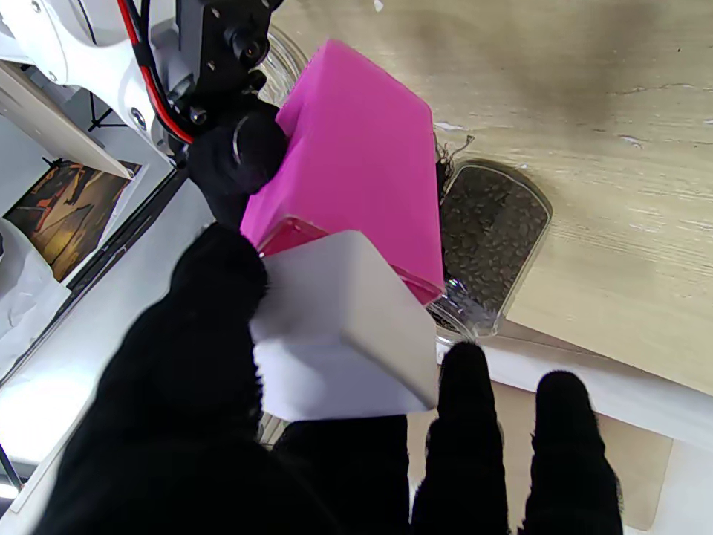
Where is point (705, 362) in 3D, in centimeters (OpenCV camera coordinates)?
(37.1, 10.0, 41.1)

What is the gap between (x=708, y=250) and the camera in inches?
11.72

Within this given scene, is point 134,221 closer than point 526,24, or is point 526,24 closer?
point 526,24

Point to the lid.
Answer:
(342,334)

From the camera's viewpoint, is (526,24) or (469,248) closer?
(526,24)

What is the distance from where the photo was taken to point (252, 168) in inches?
5.95

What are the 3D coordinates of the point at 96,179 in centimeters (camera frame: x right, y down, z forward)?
(-134.4, -45.4, 214.4)

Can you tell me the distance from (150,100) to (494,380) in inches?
23.57

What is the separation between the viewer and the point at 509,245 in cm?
32.5

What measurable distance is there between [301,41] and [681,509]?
2.064 ft

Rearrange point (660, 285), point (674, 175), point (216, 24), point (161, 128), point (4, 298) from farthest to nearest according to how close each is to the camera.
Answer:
point (4, 298)
point (660, 285)
point (674, 175)
point (161, 128)
point (216, 24)

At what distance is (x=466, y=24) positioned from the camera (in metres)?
0.260

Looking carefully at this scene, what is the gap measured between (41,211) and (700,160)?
8.653 feet

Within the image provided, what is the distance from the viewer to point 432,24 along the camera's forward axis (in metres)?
0.274

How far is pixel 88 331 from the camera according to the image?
2328mm

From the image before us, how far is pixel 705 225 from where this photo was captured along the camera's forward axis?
281mm

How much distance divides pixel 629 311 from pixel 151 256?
246.2 centimetres

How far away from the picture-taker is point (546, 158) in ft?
1.024
